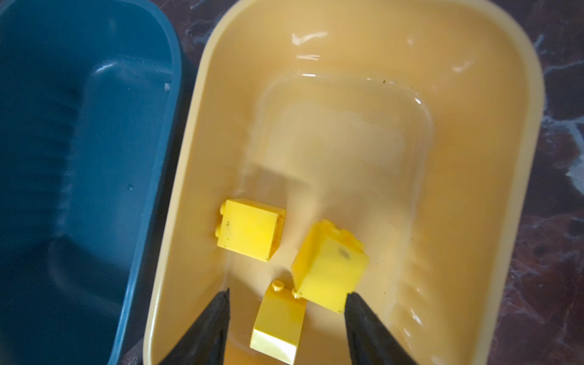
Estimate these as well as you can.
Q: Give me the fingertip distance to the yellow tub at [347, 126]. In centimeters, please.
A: approx. 12.5 cm
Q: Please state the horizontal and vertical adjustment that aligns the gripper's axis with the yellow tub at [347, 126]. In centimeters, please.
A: right: 5.2 cm, up: 5.2 cm
